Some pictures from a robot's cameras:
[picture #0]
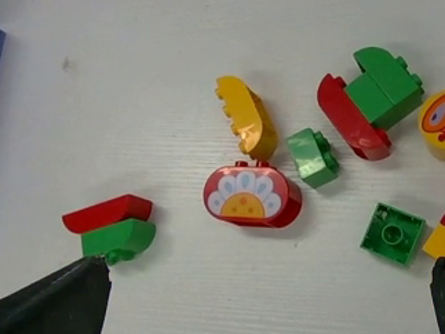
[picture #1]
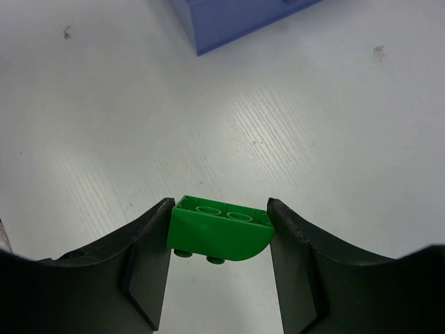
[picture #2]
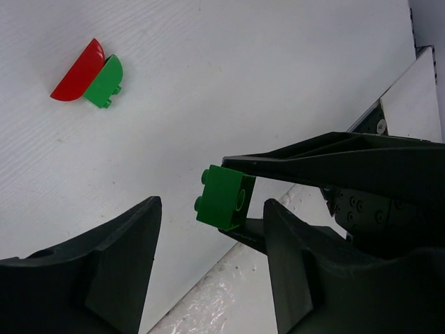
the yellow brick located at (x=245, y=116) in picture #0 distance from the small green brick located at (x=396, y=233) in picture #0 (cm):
13.0
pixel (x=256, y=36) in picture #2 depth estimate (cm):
35.3
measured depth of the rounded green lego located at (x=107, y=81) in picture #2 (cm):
24.8
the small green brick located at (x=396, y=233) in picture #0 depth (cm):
34.0
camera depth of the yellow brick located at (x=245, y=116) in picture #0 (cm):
38.2
